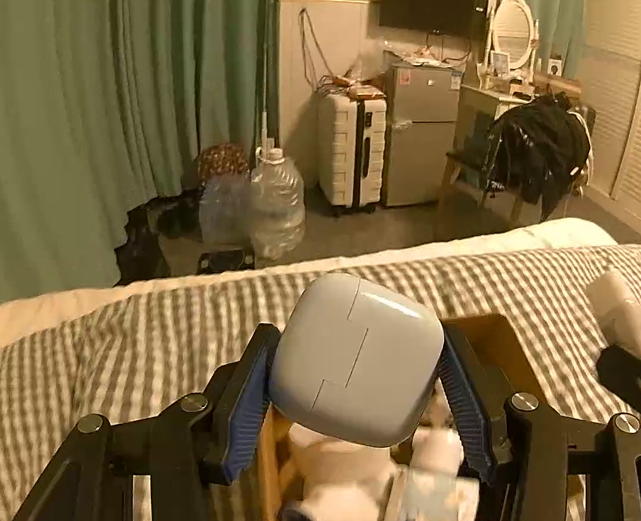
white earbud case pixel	(357, 359)
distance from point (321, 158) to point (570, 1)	2.29 m.
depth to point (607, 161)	2.05 m.
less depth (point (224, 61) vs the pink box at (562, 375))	Not visible.
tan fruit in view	False.
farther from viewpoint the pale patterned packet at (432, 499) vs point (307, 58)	Point (307, 58).
